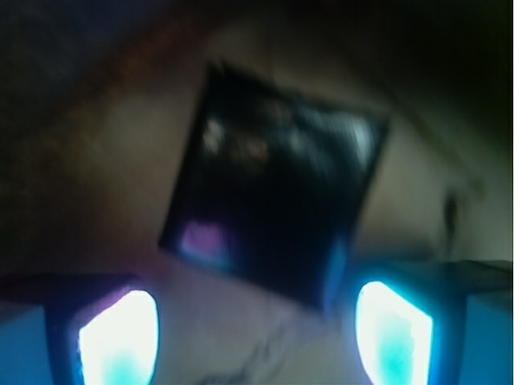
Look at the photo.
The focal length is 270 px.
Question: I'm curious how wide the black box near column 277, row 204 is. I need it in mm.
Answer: Roughly 57 millimetres.

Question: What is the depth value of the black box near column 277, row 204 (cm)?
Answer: Somewhere near 8.3 centimetres.

